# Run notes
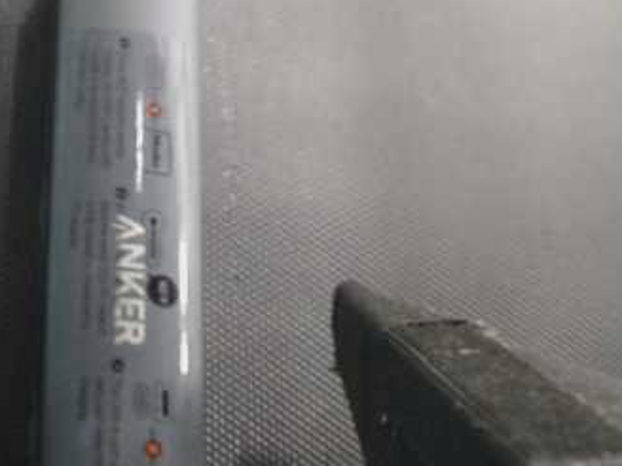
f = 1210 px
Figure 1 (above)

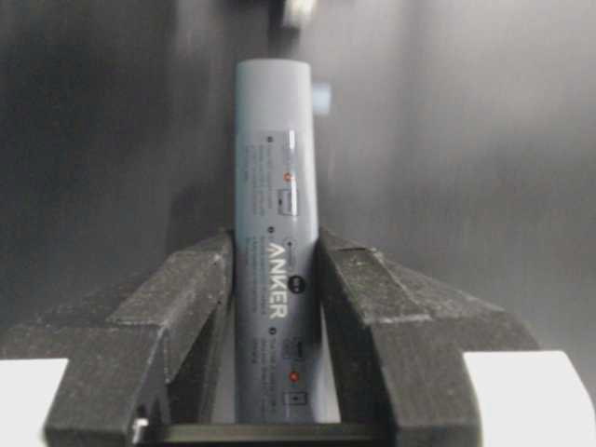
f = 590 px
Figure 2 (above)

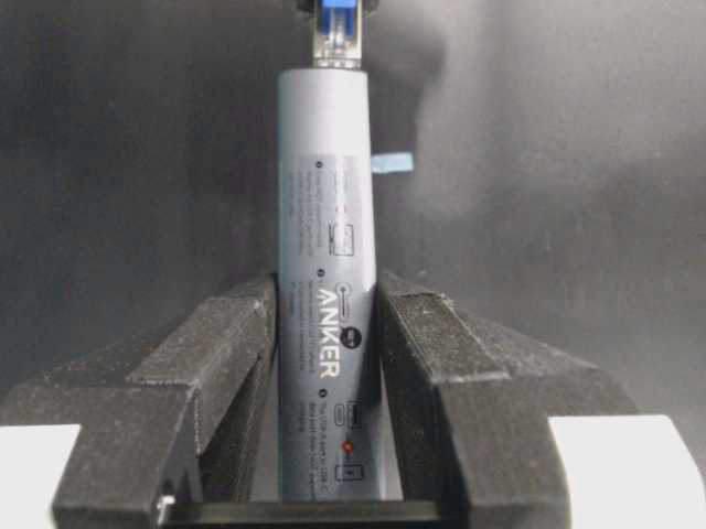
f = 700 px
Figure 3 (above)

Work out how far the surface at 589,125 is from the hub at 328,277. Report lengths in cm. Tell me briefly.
Straight line: 10.1 cm.
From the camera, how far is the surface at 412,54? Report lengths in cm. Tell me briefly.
The depth is 19.9 cm.
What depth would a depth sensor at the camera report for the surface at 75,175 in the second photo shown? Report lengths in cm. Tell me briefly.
That's 17.6 cm.
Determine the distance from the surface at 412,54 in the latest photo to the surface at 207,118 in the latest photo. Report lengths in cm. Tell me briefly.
Best guess: 6.0 cm.
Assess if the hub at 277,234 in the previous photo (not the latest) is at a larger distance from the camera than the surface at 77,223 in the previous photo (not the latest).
no
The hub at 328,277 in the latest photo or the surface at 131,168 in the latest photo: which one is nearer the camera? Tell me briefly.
The hub at 328,277 in the latest photo is in front.
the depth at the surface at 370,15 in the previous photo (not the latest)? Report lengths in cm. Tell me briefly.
Roughly 18.6 cm from the viewpoint.
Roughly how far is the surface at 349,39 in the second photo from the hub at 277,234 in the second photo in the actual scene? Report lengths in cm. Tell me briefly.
Best guess: 7.6 cm.
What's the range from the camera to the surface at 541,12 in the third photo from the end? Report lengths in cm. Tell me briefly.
The depth is 18.3 cm.
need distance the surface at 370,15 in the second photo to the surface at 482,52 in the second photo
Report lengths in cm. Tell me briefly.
Roughly 3.8 cm in a straight line.
